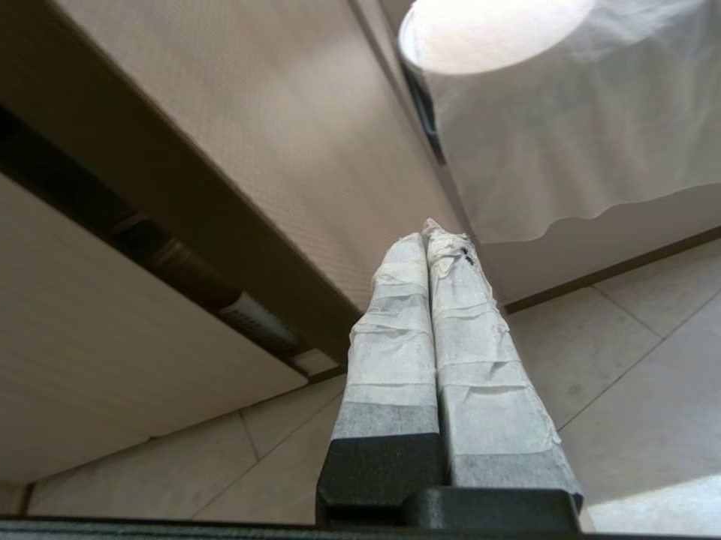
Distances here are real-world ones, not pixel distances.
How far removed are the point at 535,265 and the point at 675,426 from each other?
320mm

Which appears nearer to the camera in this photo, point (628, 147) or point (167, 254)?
point (628, 147)

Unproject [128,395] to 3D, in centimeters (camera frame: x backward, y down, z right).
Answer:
(-95.4, 24.4, -44.8)

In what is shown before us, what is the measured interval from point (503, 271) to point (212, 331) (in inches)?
19.53

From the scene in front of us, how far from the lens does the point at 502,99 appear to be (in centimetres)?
57.0

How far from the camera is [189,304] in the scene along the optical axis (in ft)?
2.486

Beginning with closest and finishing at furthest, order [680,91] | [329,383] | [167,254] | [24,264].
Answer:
[680,91]
[24,264]
[167,254]
[329,383]

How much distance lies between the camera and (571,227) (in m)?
0.733

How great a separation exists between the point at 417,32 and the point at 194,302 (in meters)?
0.505

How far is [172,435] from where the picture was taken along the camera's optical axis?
1.172 meters

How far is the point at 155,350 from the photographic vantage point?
84.5 centimetres

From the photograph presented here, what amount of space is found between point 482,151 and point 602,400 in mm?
462

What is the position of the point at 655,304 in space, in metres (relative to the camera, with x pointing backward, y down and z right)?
(-0.802, 0.059, 0.511)

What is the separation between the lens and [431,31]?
617 millimetres

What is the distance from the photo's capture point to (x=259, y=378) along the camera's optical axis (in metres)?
0.959

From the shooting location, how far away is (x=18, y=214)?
590mm

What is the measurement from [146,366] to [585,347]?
780mm

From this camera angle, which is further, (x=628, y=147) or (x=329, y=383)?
(x=329, y=383)

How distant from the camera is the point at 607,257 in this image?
81.0 cm

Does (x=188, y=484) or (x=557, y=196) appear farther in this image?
(x=188, y=484)

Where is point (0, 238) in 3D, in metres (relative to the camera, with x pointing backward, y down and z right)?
(-0.616, -0.038, -0.444)

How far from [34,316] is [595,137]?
32.69 inches

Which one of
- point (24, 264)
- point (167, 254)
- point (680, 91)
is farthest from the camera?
point (167, 254)
